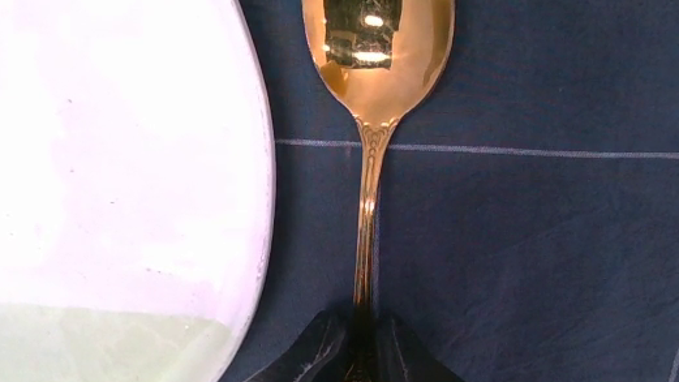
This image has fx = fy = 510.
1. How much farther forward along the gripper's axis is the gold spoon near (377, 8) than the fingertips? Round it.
I'd say 3 cm.
